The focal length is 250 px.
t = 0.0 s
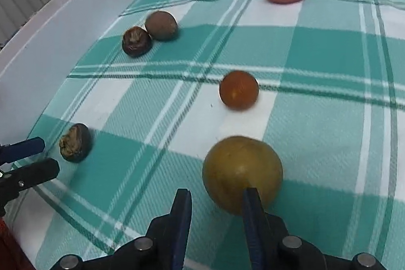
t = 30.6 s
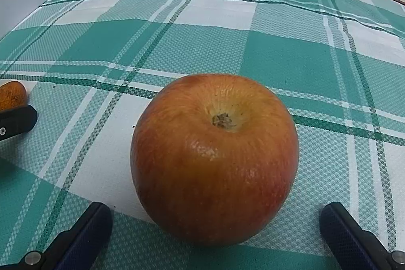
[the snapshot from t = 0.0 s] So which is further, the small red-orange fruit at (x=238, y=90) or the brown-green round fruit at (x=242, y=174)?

the small red-orange fruit

